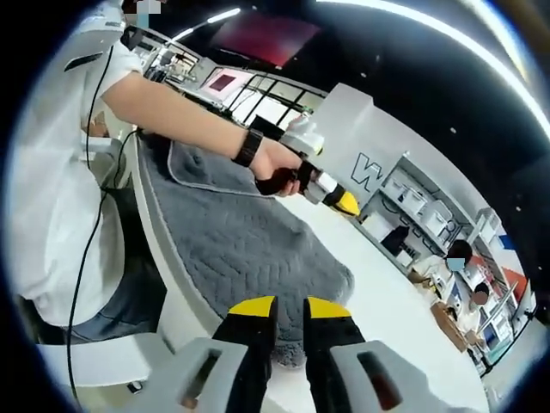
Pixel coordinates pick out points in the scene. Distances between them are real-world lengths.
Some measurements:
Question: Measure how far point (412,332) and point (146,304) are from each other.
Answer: About 1.9 feet

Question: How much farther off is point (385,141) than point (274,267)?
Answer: About 7.5 feet

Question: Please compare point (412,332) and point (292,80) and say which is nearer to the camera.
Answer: Point (412,332)

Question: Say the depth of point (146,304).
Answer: About 0.7 feet

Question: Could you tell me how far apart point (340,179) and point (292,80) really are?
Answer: About 10.2 feet

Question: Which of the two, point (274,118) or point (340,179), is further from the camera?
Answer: Point (274,118)

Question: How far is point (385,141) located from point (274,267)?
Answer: About 10.1 feet

